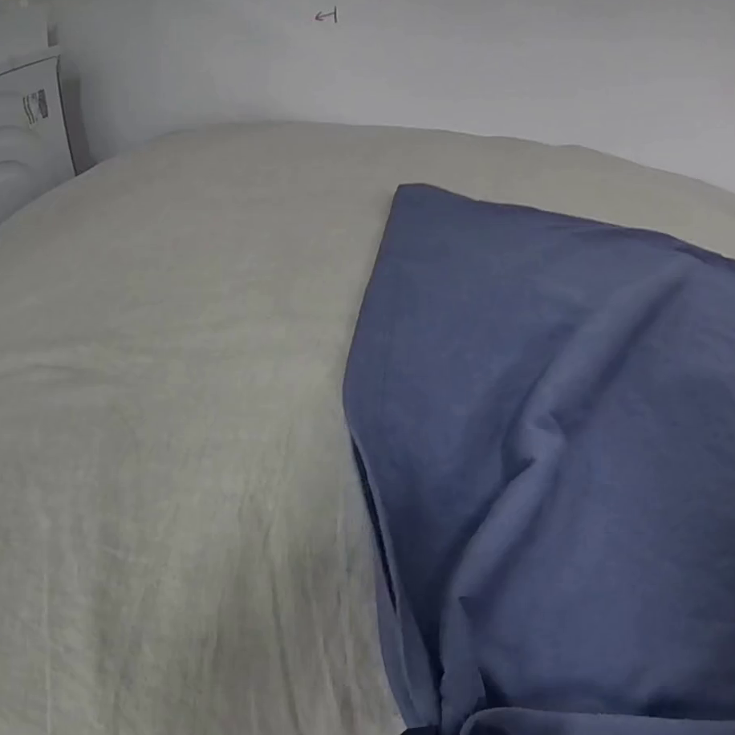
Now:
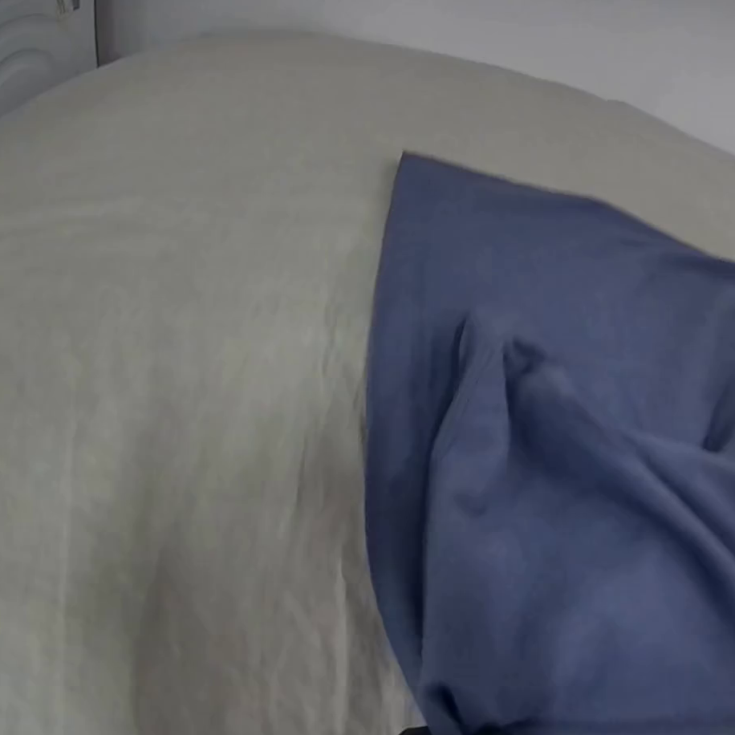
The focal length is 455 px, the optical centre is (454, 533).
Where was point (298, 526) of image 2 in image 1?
[219, 664]
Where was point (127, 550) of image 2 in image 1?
[94, 685]
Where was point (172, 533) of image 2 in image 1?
[126, 671]
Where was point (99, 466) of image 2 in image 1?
[70, 615]
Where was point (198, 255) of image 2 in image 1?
[140, 408]
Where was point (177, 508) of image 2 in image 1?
[129, 651]
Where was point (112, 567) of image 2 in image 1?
[85, 699]
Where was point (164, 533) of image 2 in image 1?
[120, 671]
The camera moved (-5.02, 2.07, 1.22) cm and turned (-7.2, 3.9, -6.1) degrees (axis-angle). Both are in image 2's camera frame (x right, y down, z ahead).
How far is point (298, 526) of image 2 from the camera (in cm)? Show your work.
Same point in image 1: (219, 664)
Lens distortion: too large to triangulate
Estimated depth ≈ 12.9 cm
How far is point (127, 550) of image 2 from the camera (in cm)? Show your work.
Same point in image 1: (94, 685)
Lens distortion: too large to triangulate
Estimated depth ≈ 11.2 cm
